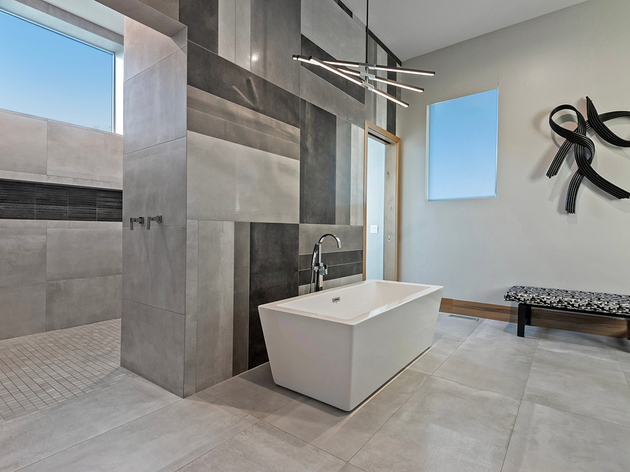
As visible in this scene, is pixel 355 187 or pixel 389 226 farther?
pixel 389 226

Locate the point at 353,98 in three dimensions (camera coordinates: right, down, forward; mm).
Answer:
(391, -1403, 3570)

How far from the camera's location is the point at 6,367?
255 centimetres

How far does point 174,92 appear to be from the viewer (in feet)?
6.95

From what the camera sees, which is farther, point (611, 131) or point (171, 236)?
point (611, 131)

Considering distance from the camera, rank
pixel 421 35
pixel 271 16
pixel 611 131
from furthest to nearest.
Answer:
1. pixel 421 35
2. pixel 611 131
3. pixel 271 16

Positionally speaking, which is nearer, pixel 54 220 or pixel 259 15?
pixel 259 15

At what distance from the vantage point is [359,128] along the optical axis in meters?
3.68

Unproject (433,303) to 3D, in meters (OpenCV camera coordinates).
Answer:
(0.95, 0.54, 2.78)

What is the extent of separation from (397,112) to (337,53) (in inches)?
56.2

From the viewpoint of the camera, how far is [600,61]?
10.9ft

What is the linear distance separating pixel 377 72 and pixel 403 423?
368 cm

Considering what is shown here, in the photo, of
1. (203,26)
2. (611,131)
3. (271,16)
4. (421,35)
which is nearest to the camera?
(203,26)

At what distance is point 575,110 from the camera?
3395mm

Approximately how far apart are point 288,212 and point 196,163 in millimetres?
854

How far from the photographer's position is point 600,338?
10.5ft

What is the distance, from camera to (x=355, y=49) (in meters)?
3.67

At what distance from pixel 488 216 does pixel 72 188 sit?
177 inches

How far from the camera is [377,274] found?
478 cm

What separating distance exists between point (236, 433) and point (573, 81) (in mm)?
4268

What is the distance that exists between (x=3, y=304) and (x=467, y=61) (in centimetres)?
539

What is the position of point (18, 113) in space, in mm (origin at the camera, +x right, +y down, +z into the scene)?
(-2704, -1118, 3294)

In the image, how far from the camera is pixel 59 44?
12.7ft
